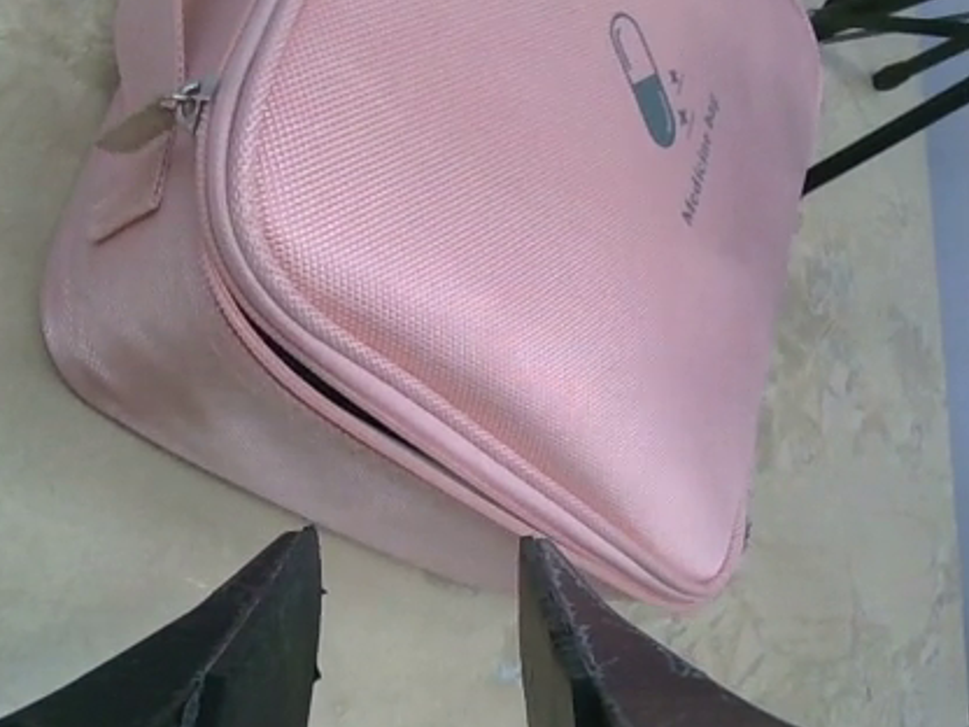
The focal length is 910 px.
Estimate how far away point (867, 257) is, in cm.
65.5
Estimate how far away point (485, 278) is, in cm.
21.6
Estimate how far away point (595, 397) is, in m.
0.24
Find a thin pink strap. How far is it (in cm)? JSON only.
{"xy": [154, 66], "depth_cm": 19.5}
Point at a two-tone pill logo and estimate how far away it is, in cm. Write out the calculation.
Location: (630, 47)
Endpoints: (617, 14), (672, 142)
Size in the image = √((672 - 617)² + (142 - 14)²) = 139 px
True size ≈ 4.1 cm
Depth = focal length · true size / size in the image = 910 · 4.1 / 139 = 26.8 cm
